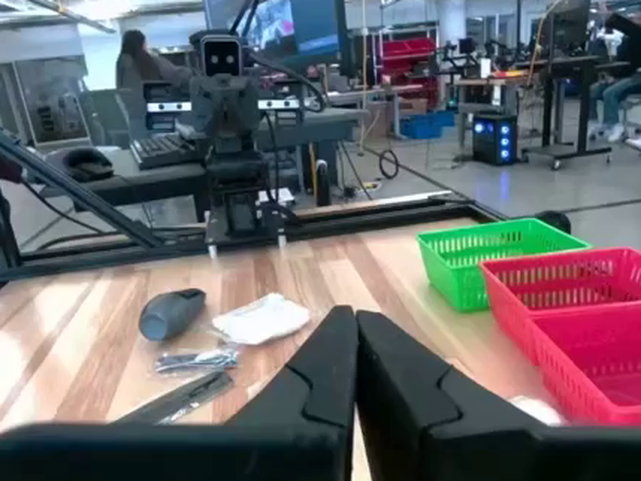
How far is the point at (392, 129) from where the picture was taken, in cm? Just the number. -> 420.5
which of the point at (414, 144) and the point at (561, 354) does the camera see from farther away -> point at (414, 144)
Report the depth value at the point at (145, 196). I need it in cm. Just the number. -> 110.7
If I drew a straight line from the point at (145, 196) to the point at (120, 248), how long would it be, in cm? Just the number. -> 37.5
As seen in the photo, which lies farther from the camera: the point at (407, 124) or the point at (233, 232)? -> point at (407, 124)
Guess how far the point at (120, 248) is from the lens. I need it in cm. Just the number. -> 76.0
